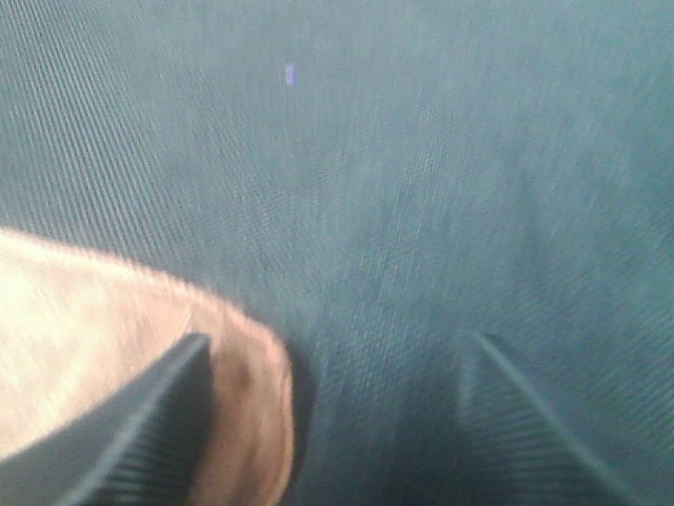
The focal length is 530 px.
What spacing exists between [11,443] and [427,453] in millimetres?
90

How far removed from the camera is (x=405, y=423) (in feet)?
0.396

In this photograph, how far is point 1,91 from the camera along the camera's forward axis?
0.160 m

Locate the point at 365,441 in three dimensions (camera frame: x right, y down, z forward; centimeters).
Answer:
(0.6, 4.6, 11.8)

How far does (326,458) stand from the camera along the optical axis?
4.57 inches

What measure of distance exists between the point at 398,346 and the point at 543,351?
36mm

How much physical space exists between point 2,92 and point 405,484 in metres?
0.157

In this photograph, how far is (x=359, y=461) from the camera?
116 mm

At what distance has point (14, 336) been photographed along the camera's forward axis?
124 millimetres

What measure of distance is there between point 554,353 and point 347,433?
0.055 metres

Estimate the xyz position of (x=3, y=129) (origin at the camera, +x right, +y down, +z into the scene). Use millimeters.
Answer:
(-96, -30, 153)

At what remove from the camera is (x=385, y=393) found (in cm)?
12.3

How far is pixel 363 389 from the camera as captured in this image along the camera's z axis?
12.4 centimetres

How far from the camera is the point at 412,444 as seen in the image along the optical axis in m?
0.119

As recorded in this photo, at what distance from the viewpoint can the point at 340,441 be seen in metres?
0.118

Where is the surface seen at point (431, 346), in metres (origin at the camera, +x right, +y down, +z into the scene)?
(0.023, 0.027, 0.129)
